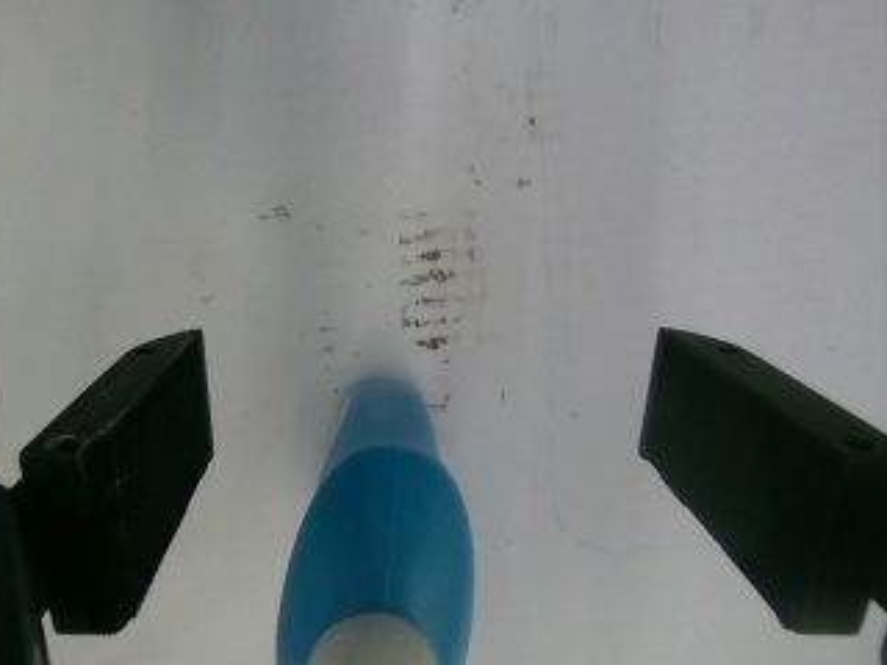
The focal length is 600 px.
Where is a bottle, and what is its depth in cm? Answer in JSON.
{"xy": [378, 533], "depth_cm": 15.5}
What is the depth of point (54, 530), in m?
0.07
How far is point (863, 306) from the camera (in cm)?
31.0
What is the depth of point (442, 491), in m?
0.17
